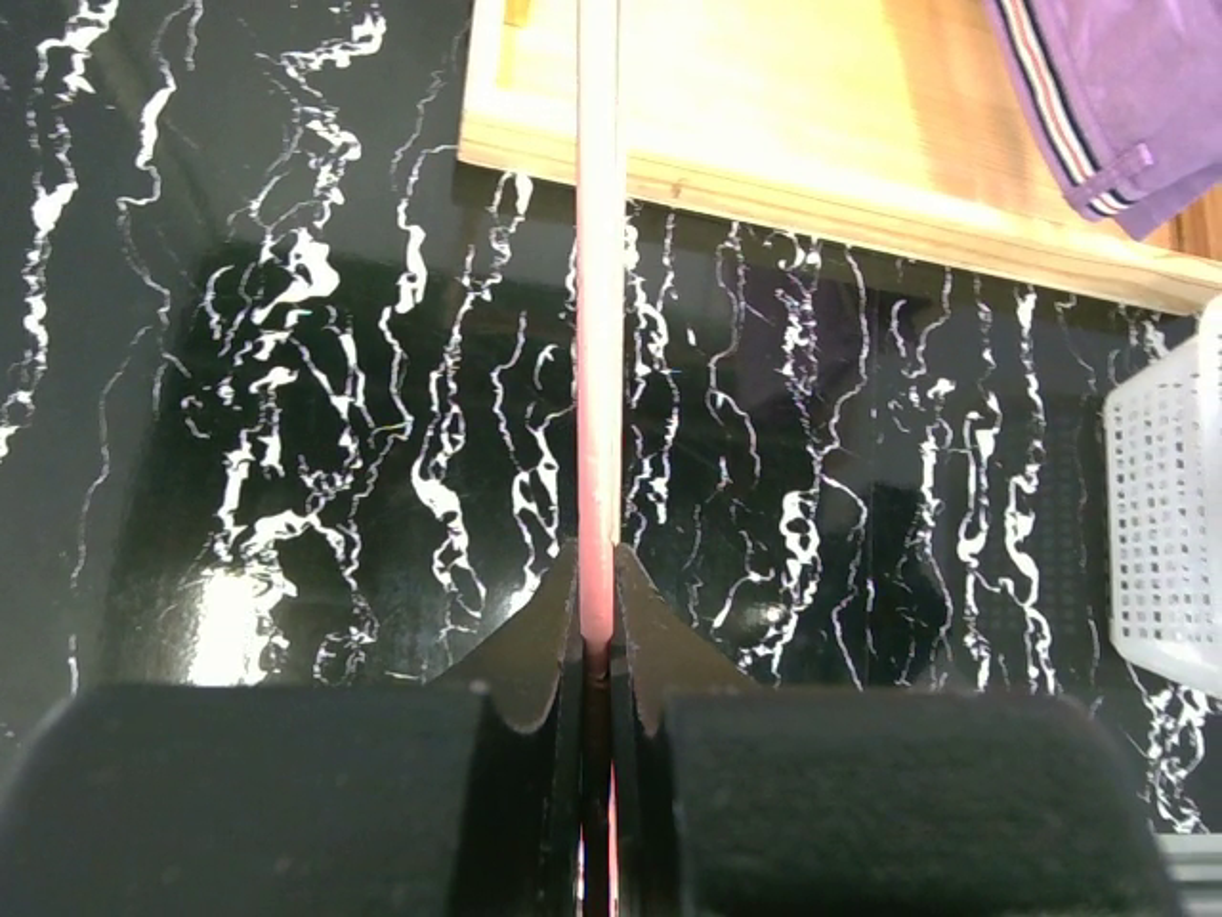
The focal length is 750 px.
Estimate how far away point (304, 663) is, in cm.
37.0
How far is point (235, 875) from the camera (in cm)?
2.9
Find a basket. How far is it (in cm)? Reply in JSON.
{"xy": [1159, 419], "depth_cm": 48.3}
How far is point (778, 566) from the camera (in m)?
0.450
